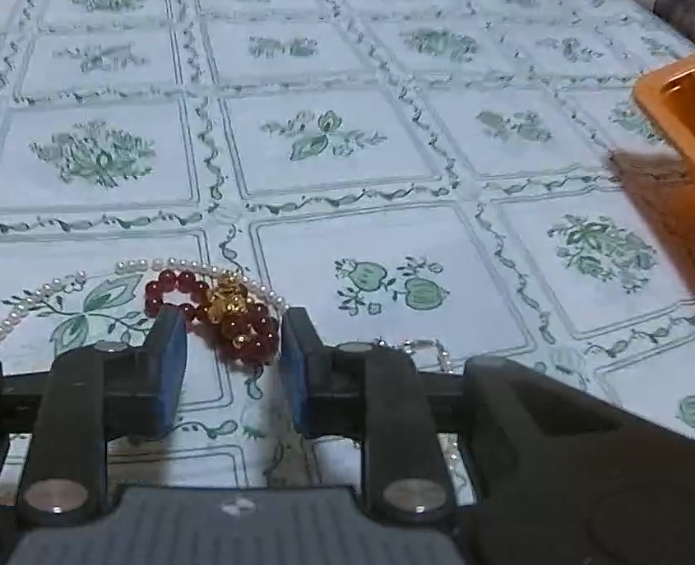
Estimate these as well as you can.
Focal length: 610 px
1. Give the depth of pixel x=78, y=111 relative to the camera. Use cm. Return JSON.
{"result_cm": 24.4}
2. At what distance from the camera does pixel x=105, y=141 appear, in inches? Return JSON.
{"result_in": 9.2}
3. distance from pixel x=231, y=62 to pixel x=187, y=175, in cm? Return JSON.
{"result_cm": 9.3}
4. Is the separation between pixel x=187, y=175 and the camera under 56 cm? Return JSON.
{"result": true}
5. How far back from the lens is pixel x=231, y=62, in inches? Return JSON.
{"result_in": 11.4}
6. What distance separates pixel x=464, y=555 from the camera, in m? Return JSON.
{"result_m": 0.060}
